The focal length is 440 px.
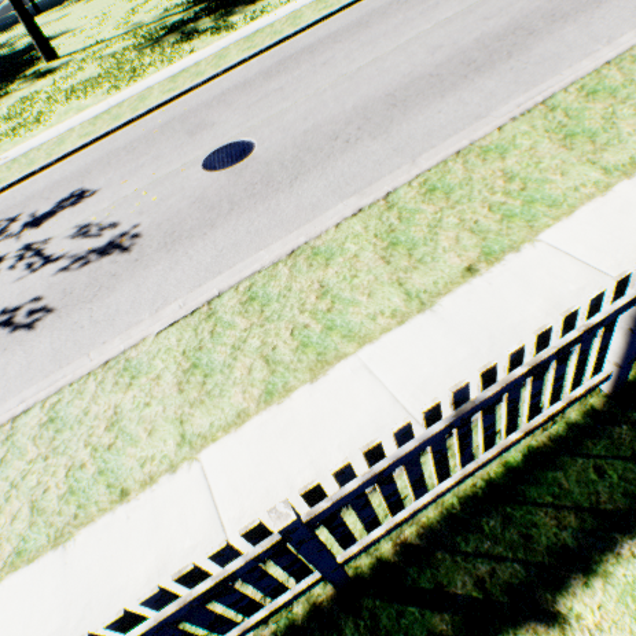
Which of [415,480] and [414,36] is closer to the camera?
[415,480]

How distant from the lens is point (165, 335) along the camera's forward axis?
5249 millimetres

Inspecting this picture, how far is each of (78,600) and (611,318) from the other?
4367 millimetres

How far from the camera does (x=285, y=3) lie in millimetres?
15581

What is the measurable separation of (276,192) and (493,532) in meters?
5.54

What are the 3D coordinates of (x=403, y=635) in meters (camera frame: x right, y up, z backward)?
(0.53, -2.02, -2.85)

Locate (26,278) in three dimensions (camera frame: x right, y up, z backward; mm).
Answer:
(-5204, 708, -7480)

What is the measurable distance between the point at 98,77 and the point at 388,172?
52.6 feet

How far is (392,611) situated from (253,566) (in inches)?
45.8

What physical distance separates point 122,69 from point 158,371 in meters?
16.4

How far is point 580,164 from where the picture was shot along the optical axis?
526 centimetres

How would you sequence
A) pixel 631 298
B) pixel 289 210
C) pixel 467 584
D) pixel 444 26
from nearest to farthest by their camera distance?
pixel 631 298 → pixel 467 584 → pixel 289 210 → pixel 444 26

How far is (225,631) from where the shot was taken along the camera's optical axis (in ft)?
9.19

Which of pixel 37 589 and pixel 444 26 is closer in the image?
pixel 37 589

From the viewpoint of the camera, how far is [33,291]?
7.09 m

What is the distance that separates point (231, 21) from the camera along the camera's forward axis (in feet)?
53.8

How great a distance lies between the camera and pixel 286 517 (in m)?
2.21

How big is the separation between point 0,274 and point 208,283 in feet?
16.1

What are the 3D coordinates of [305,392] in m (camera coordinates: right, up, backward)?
(-0.13, -0.70, -4.16)

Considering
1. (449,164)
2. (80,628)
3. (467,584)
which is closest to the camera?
(467,584)

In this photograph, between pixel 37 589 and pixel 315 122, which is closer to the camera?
pixel 37 589

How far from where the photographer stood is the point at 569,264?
14.3 ft

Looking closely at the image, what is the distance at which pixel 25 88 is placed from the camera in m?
20.7
